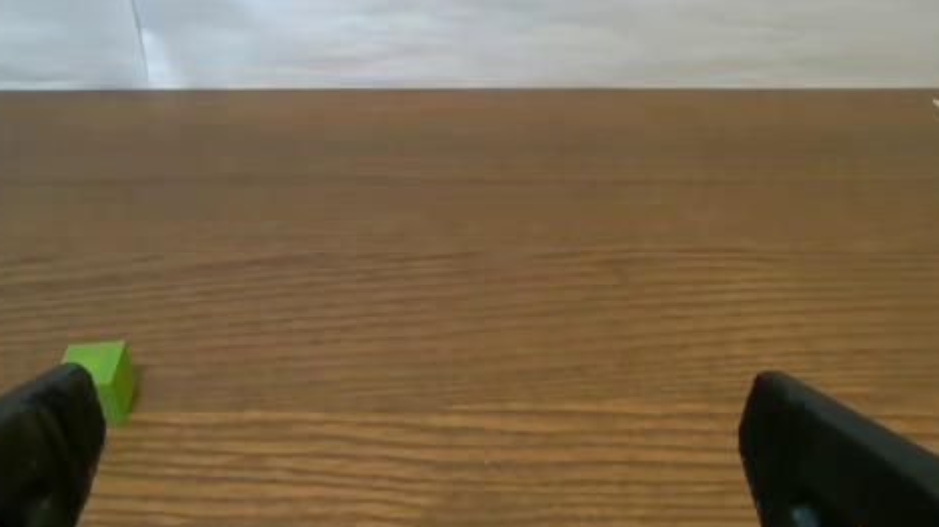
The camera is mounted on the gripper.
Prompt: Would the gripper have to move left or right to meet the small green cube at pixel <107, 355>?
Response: left

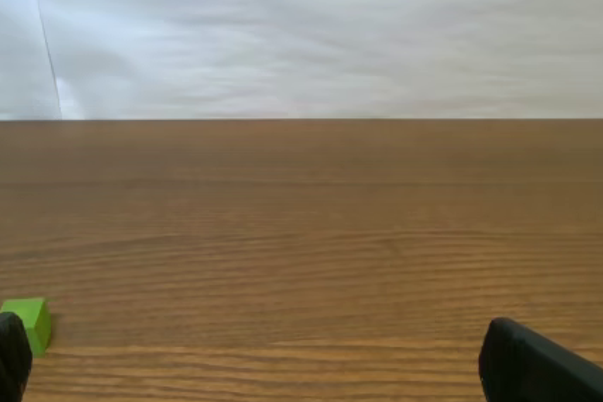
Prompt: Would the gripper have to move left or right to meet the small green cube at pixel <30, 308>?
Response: left

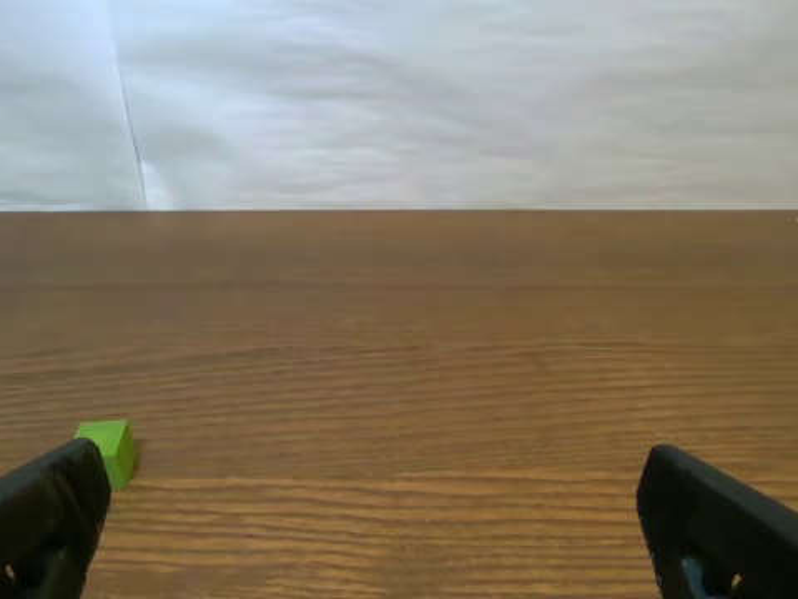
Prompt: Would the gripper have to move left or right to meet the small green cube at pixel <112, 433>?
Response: left

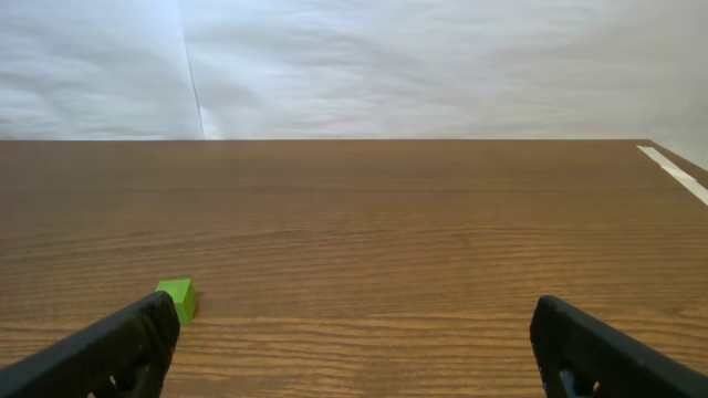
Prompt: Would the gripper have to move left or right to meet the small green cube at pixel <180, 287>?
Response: left

